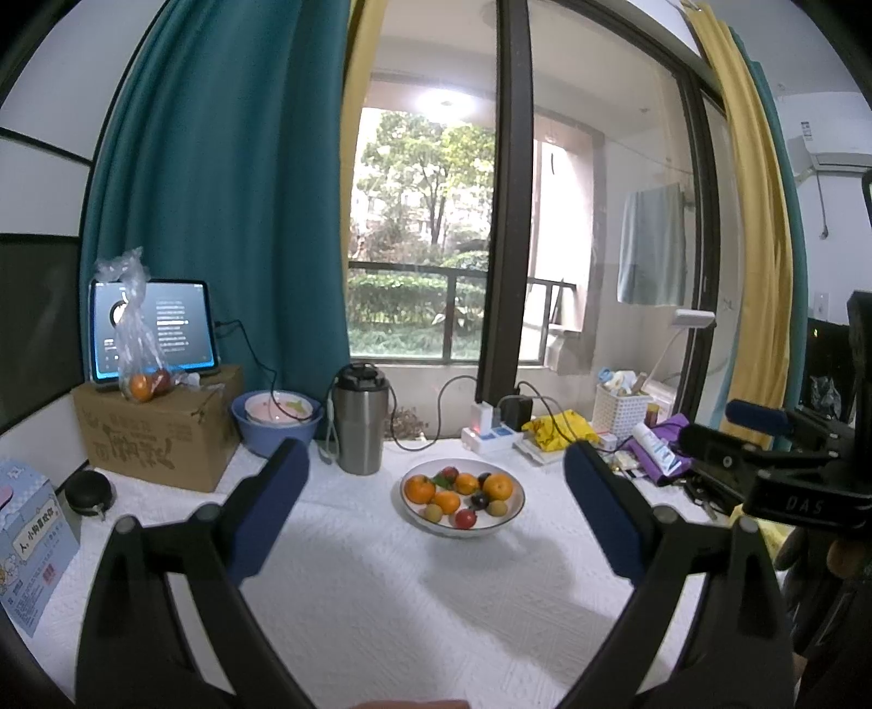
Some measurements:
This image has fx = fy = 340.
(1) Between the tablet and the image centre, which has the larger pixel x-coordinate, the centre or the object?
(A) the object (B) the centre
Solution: B
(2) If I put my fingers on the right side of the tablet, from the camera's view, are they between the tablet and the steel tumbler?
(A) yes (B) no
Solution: A
